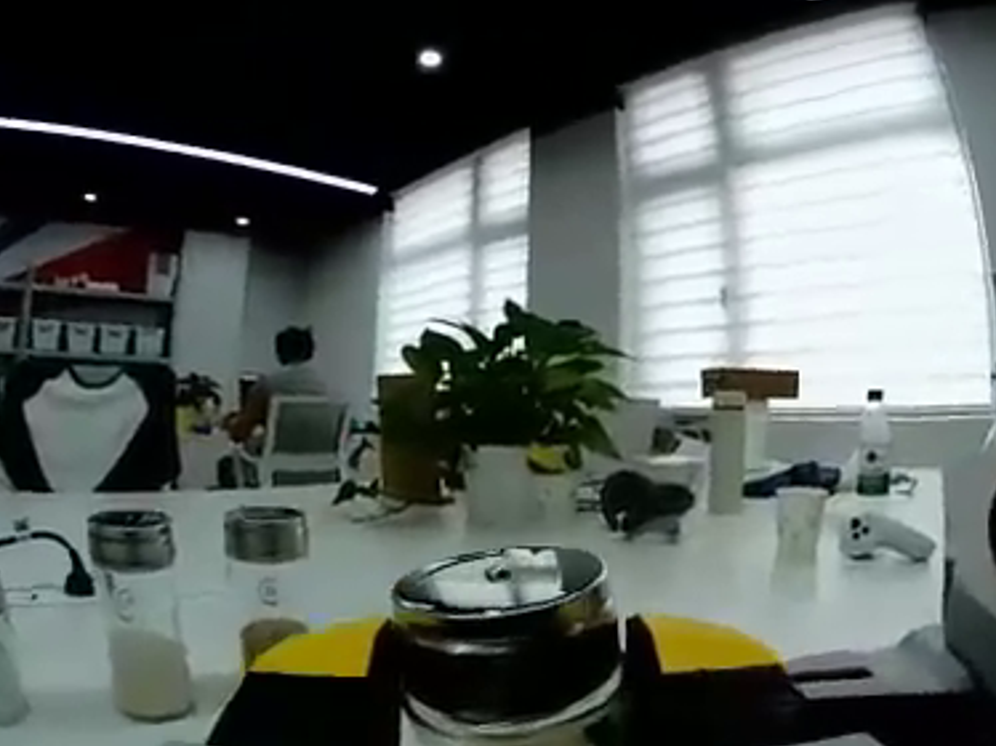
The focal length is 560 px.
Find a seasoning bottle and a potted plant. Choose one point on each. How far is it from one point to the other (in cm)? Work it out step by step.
Seasoning bottle: pixel (131, 544), depth ≈ 24.1 cm
Potted plant: pixel (520, 390), depth ≈ 89.6 cm
Difference in the image plane ≈ 22.4 cm
Depth difference = 89.6 - 24.1 = 65.5 cm
Distance = √(difference in the image plane² + depth difference²) = √(22.4² + 65.5²) = 69.2 cm
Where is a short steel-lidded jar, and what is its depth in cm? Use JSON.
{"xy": [509, 632], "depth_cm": 9.0}
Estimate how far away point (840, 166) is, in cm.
193.1
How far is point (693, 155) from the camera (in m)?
2.466
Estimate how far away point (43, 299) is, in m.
3.481
